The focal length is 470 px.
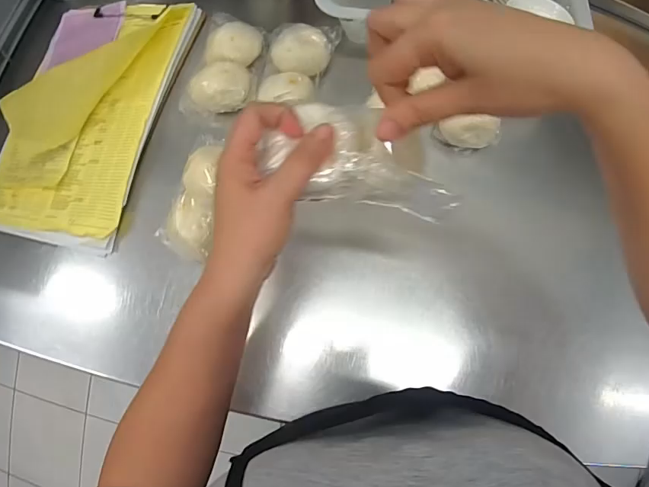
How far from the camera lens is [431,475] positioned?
20.4cm

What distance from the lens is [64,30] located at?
1.756 ft

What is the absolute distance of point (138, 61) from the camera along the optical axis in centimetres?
52.8

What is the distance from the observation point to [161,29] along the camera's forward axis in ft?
1.750

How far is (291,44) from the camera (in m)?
0.482

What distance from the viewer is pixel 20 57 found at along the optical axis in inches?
22.29

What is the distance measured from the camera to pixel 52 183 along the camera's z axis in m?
0.485

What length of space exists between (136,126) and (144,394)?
31.7 centimetres

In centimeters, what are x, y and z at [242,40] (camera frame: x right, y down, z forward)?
(-9.3, -22.9, 48.7)

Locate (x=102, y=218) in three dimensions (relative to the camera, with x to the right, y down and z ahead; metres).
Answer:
(-0.240, -0.032, 0.468)

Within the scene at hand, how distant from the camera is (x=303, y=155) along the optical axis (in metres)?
0.284

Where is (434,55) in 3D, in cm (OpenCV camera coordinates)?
(5.0, -8.9, 20.3)

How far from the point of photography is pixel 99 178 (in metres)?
0.480
